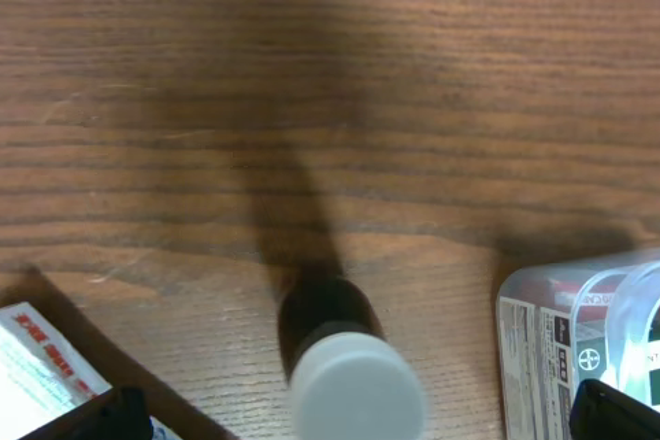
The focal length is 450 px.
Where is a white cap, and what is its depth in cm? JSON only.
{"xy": [356, 388], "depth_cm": 9.2}
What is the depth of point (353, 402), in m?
0.092
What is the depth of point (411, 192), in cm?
20.9
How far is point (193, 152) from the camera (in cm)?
19.4
